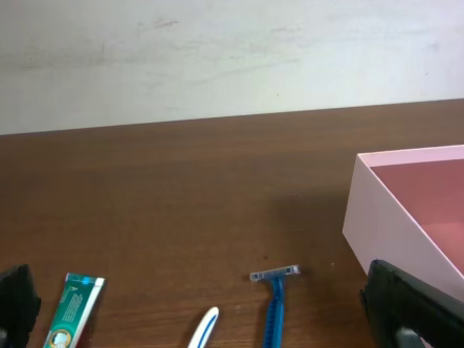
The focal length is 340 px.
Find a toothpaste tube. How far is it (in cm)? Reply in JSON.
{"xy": [82, 285], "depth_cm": 29.9}
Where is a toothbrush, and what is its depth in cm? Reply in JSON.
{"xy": [203, 331], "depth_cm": 25.5}
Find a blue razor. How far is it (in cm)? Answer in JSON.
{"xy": [272, 276], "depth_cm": 29.6}
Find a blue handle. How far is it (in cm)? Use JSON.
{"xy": [275, 311], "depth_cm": 26.7}
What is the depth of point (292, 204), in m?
0.39
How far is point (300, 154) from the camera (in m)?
0.49
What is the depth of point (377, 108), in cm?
60.6
